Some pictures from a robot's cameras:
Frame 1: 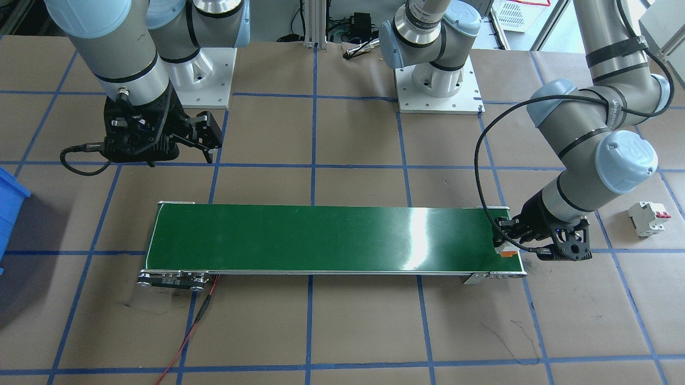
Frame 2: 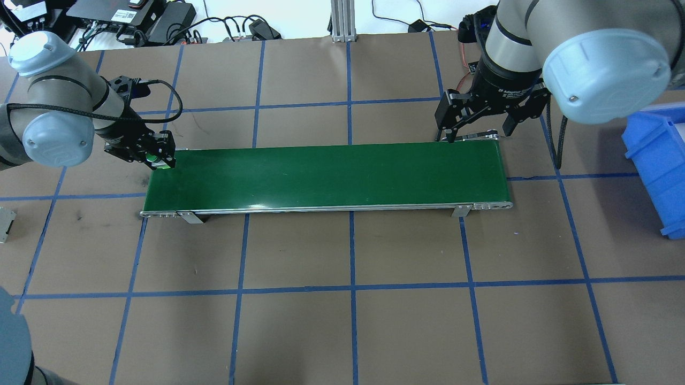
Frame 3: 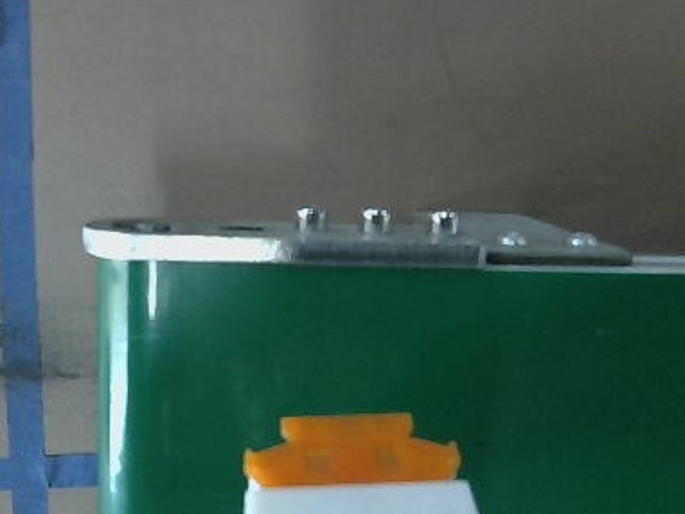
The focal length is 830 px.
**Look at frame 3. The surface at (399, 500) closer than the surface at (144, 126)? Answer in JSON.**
{"estimate": true}

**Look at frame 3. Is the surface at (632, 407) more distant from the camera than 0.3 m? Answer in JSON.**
{"estimate": false}

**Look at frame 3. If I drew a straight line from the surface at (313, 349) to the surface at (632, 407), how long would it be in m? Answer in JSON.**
{"estimate_m": 0.073}

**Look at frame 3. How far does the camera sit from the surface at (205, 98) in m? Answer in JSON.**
{"estimate_m": 0.230}

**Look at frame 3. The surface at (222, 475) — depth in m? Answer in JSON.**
{"estimate_m": 0.175}

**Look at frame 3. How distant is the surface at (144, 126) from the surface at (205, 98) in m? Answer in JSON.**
{"estimate_m": 0.019}

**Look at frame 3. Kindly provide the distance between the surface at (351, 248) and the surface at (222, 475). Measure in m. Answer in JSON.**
{"estimate_m": 0.056}

